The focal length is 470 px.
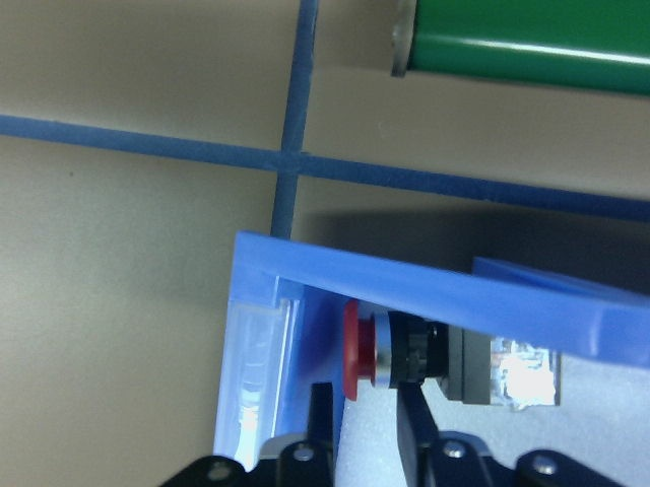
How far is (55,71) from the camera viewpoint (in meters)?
0.23

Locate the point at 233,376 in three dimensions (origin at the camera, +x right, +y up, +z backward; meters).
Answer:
(-0.035, -0.049, -0.173)

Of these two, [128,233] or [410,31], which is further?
[128,233]

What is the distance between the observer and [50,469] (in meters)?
0.24

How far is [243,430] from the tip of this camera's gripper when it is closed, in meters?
0.05

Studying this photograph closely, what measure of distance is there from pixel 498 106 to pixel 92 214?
0.20 meters

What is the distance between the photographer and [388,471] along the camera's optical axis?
0.683ft

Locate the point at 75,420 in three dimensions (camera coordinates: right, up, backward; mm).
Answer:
(-128, -89, -239)

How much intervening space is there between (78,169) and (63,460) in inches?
5.84

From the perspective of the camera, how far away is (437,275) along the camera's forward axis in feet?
0.38

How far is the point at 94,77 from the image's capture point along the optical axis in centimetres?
23.1

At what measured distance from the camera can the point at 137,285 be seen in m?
0.23

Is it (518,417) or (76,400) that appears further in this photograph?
(76,400)

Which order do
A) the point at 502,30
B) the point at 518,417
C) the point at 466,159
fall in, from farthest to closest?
the point at 466,159 > the point at 518,417 > the point at 502,30

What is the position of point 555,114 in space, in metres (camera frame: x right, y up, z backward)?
(0.106, 0.061, -0.219)

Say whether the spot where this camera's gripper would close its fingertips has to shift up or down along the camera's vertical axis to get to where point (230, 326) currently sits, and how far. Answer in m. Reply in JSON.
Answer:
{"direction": "up", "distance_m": 0.028}

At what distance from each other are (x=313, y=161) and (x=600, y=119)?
0.14 meters

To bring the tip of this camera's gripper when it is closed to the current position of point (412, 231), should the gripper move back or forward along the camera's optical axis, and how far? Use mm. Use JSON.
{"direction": "forward", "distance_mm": 65}

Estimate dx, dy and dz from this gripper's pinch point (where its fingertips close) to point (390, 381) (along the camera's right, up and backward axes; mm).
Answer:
(10, 8, -11)

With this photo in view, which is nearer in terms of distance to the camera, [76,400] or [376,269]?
[376,269]

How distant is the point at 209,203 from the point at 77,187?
0.07 m

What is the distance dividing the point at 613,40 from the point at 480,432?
0.16 m

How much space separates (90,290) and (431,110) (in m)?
0.19

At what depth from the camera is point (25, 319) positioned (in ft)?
0.78

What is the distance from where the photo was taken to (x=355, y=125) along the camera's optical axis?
0.737 ft

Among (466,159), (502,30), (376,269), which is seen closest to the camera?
(376,269)

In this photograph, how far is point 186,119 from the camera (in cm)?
22.9
